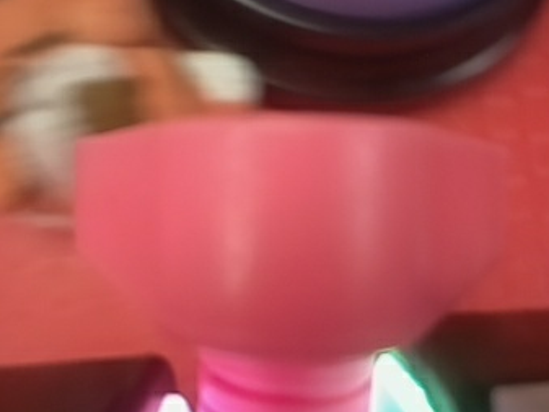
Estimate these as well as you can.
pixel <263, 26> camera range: 9.0 cm
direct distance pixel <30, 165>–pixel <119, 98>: 1.7 cm
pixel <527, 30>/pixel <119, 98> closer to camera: pixel <119, 98>
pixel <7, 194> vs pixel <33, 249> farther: pixel <33, 249>
